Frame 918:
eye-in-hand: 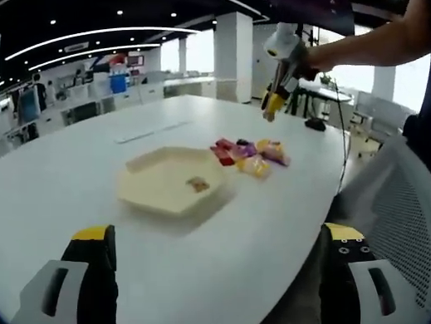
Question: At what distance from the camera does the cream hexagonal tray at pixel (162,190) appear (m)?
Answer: 0.31 m

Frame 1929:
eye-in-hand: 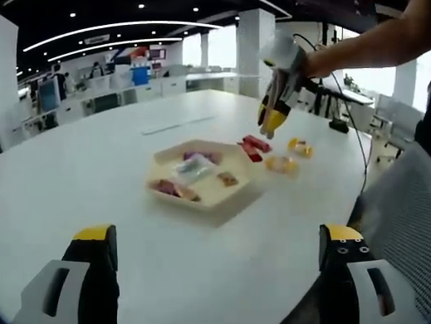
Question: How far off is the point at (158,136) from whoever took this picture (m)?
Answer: 0.53 m

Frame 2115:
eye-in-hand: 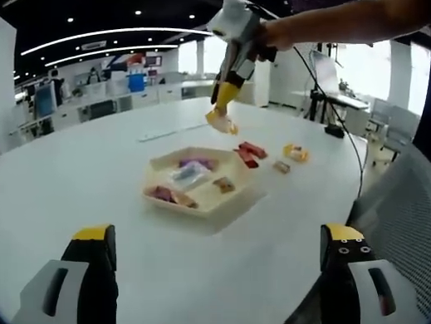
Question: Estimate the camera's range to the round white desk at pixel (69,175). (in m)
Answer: 0.36 m

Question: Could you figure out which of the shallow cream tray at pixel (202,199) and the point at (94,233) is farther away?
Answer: the shallow cream tray at pixel (202,199)

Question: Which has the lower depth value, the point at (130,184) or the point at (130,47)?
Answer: the point at (130,184)

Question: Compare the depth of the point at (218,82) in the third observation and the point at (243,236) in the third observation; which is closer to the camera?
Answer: the point at (243,236) in the third observation

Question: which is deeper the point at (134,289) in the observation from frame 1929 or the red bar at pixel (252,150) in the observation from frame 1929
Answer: the red bar at pixel (252,150) in the observation from frame 1929

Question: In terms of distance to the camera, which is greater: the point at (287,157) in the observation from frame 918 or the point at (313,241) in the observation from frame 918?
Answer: the point at (287,157) in the observation from frame 918

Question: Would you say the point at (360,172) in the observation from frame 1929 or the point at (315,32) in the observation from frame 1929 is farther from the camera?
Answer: the point at (315,32) in the observation from frame 1929

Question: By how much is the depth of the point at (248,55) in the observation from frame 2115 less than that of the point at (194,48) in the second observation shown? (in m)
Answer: 4.90 m

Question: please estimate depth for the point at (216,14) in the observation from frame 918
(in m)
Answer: 3.59 m

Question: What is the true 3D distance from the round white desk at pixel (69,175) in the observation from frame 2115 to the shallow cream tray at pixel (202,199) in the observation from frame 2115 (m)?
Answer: 0.38 m

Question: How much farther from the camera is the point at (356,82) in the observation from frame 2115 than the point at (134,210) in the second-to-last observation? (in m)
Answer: 2.55 m

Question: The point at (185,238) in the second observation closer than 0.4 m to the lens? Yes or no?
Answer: yes

